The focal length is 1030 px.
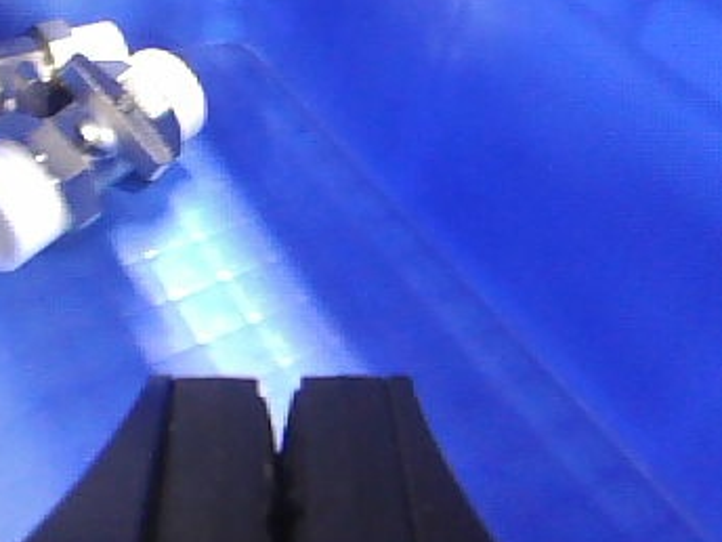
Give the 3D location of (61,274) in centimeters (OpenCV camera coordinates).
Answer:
(-10.1, 0.2, 34.5)

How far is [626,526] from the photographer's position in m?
0.337

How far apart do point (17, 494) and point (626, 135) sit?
204 mm

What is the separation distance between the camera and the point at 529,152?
0.347 metres

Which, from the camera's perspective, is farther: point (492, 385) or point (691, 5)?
point (492, 385)

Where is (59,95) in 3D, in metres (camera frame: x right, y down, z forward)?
(-0.107, -0.062, 0.357)

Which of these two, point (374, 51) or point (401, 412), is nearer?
point (401, 412)

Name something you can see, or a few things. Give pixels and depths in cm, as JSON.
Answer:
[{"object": "blue box", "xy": [620, 112], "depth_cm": 31.3}]

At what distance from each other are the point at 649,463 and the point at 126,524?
29.0 cm

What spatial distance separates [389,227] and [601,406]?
98 millimetres

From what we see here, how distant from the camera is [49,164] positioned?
0.320 metres

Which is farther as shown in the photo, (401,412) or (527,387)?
(527,387)

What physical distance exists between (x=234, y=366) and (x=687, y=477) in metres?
0.144

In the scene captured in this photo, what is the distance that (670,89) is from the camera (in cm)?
29.9

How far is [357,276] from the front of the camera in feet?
1.240

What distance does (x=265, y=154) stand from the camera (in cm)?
41.3

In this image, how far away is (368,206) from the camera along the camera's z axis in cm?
40.2

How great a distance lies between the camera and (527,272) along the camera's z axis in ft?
1.205
